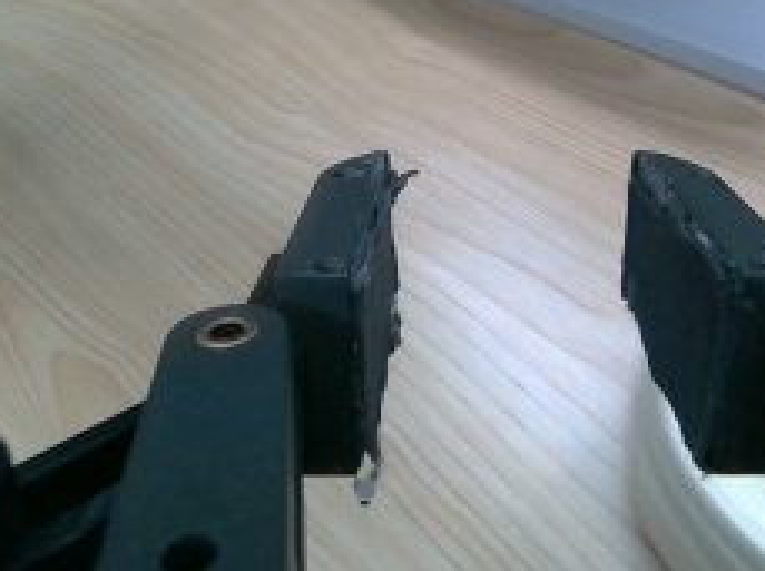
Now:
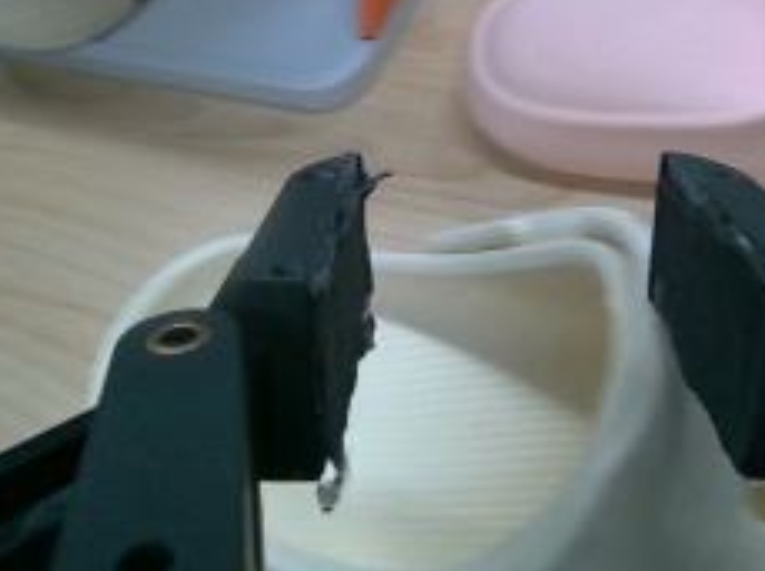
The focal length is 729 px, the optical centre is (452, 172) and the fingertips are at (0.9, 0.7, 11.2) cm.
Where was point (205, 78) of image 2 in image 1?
[662, 40]
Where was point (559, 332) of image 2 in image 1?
out of view
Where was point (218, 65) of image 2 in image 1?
[678, 28]
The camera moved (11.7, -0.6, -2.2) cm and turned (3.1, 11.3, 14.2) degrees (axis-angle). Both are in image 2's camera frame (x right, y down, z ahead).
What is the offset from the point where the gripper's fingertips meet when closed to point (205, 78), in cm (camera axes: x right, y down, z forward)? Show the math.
Match in image 1: (662, 40)
Lens distortion: small
Corrected for the turn = (662, 40) rotated by (-3.1, -11.3, -14.2) degrees = (481, 56)
Disparity in x = 481 - 205 = 276 px
Pixels from centre = 481 - 452 = 29 px
Depth = (focal length * move right - pixels from centre * move ahead) / disparity = (729 * 11.7 - 29 * (-2.2)) / 276 = (8529.3 - (-63.8)) / 276 = 8593.1 / 276 = 31.1 cm
Right of the camera = (x - centre x) * depth / focal length = (205 - 452) * 31.1 / 729 = -10.5 cm
Down from the camera = (y - centre y) * depth / focal length = (78 - 172) * 31.1 / 729 = -4.0 cm
Offset = (right, down, depth) - fingertips = (-10.5, -4.0, 31.1) - (0.9, 0.7, 11.2) = (-11.4, -4.7, 19.9) cm
If I closed now, would that point be between the fingertips? no
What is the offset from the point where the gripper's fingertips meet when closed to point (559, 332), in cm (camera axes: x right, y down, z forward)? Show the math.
Match in image 1: out of view, so can't triangulate
Estimated depth ~ 17.6 cm
Right of the camera = (x - centre x) * depth / focal length = (559 - 452) * 17.6 / 729 = 2.6 cm
Down from the camera = (y - centre y) * depth / focal length = (332 - 172) * 17.6 / 729 = 3.9 cm
Offset = (right, down, depth) - fingertips = (2.6, 3.9, 17.6) - (0.9, 0.7, 11.2) = (1.7, 3.2, 6.4) cm
If I closed now, would that point be between the fingertips? no
